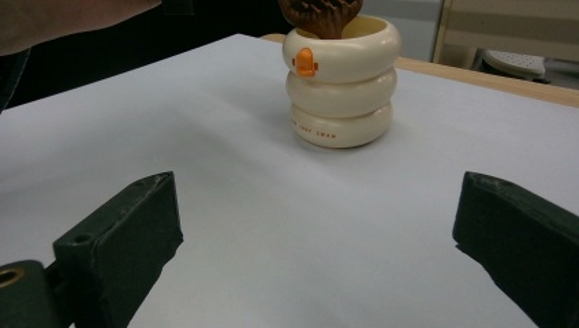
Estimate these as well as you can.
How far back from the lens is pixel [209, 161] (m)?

approx. 0.287 m

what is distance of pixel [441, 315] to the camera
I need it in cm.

approx. 15.9 cm

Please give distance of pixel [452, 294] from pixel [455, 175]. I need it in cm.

approx. 10.8 cm

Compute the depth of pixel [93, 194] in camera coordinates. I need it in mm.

approx. 262 mm

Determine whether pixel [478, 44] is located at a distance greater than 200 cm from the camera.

no

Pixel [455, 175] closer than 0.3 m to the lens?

yes

